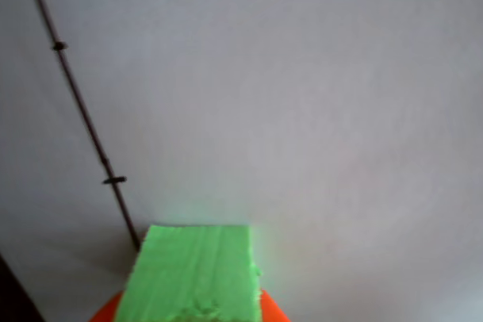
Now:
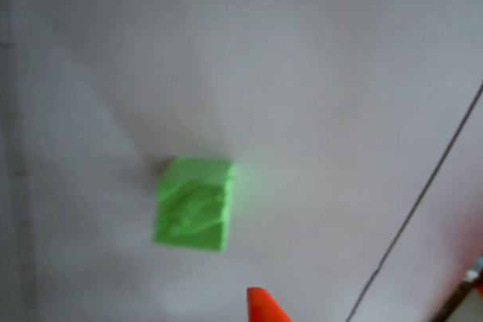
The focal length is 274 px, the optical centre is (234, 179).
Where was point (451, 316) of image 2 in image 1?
out of view
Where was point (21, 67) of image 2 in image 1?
out of view
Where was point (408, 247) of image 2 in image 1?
out of view
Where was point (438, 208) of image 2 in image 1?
out of view
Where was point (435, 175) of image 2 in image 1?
out of view
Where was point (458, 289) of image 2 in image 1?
out of view
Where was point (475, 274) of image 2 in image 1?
out of view
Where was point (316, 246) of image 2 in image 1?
out of view
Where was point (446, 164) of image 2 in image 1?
out of view
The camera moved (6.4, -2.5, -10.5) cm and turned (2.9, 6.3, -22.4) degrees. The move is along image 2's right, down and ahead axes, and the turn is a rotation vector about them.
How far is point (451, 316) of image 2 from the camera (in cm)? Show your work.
Match in image 1: out of view, so can't triangulate
Estimated depth: about 15.9 cm
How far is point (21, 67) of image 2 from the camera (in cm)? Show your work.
Match in image 1: out of view, so can't triangulate
Estimated depth: about 14.5 cm
